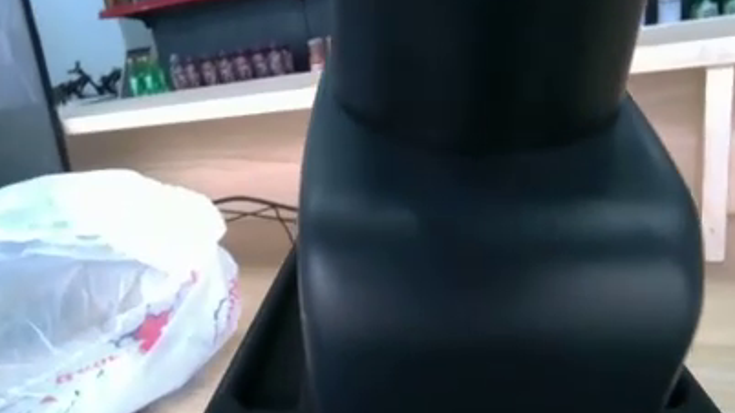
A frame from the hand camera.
The bag at (x=15, y=346) is how far from the camera?
[1] 39.3 cm [2] 55.7 cm
[2] 55.7 cm
The spot at pixel (x=351, y=63) is how far from the camera?
[1] 9.8 cm [2] 6.3 cm
[2] 6.3 cm
The black bottle at (x=490, y=238) is how far from the camera?
[1] 2.3 cm [2] 5.5 cm [3] 8.7 cm [4] 3.5 cm
[2] 5.5 cm
The spot at pixel (x=456, y=57) is how far from the camera?
[1] 8.8 cm [2] 5.6 cm
[2] 5.6 cm
The spot at pixel (x=287, y=105) is how far from the camera?
[1] 57.3 cm [2] 13.3 cm [3] 21.7 cm [4] 35.2 cm
[1] 57.3 cm
The spot at pixel (x=516, y=6) is how far from the camera?
[1] 0.9 cm [2] 1.7 cm [3] 3.0 cm [4] 5.4 cm
[4] 5.4 cm
